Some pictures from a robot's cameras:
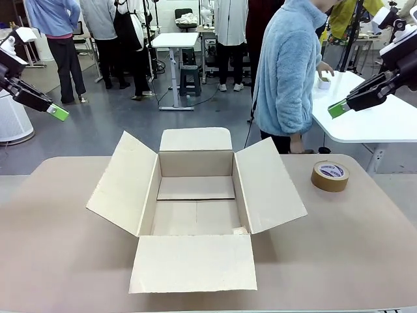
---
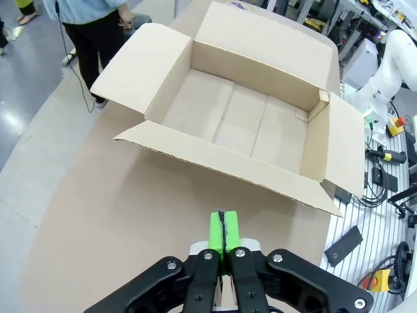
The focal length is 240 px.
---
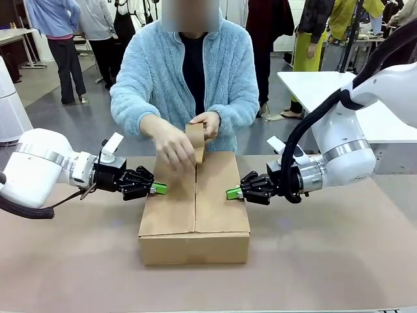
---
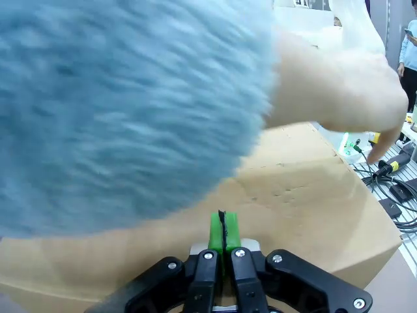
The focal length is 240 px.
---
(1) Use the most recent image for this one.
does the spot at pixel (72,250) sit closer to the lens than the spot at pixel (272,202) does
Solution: Yes.
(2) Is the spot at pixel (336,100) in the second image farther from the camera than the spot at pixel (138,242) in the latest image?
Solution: Yes.
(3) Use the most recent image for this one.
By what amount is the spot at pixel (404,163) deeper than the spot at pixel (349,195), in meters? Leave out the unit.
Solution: 0.395
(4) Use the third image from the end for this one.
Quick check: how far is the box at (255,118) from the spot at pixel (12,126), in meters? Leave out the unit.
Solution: 1.827
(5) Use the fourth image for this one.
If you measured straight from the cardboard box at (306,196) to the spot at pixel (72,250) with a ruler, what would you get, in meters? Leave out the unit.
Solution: 0.191
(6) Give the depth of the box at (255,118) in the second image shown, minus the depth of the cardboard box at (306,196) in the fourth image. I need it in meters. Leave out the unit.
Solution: 0.374
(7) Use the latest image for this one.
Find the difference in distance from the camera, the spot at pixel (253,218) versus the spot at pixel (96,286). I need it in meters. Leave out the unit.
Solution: 0.057
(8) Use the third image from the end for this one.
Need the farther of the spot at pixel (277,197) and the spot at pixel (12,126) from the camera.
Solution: spot at pixel (12,126)
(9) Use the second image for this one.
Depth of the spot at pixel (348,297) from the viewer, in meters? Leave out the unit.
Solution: 0.064
